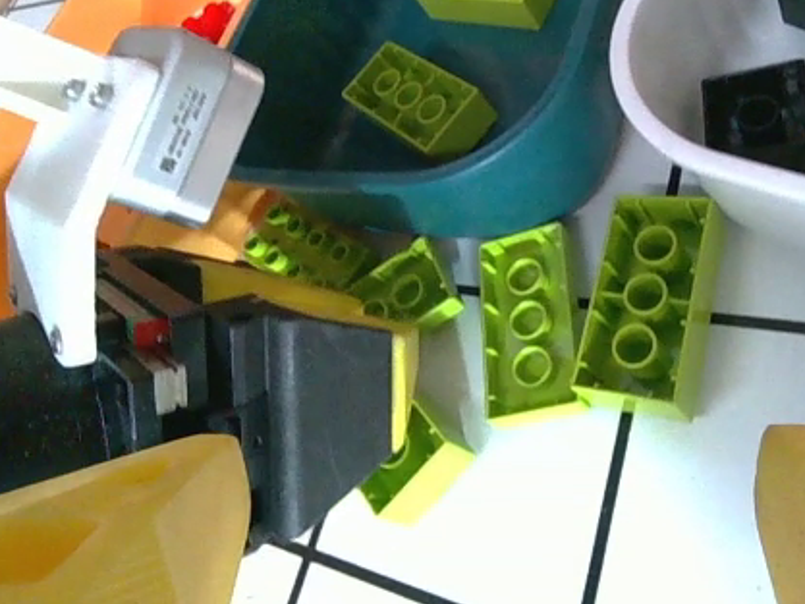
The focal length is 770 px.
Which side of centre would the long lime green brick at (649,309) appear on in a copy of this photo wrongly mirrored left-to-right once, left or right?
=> left
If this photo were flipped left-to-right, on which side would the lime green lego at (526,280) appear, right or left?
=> left
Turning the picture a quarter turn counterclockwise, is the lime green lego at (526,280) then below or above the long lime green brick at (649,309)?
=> below
